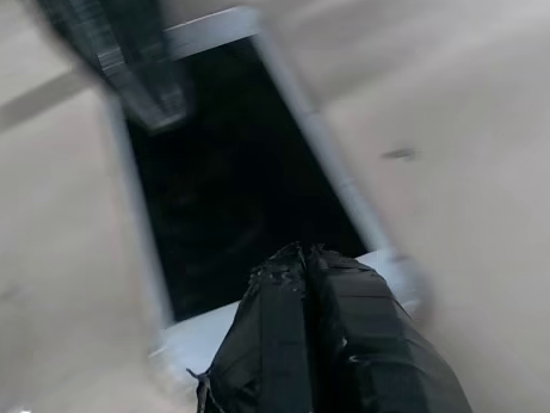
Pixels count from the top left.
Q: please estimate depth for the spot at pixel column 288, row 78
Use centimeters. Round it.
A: Close to 14 centimeters.
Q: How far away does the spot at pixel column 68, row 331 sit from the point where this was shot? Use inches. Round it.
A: Roughly 4 inches from the viewpoint.
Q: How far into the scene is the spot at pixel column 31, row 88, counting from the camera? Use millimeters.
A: Its depth is about 152 millimeters.
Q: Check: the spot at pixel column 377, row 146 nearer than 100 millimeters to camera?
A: no
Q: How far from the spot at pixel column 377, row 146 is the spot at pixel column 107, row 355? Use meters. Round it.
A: Approximately 0.08 meters.
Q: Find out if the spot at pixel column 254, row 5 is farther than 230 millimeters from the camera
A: no
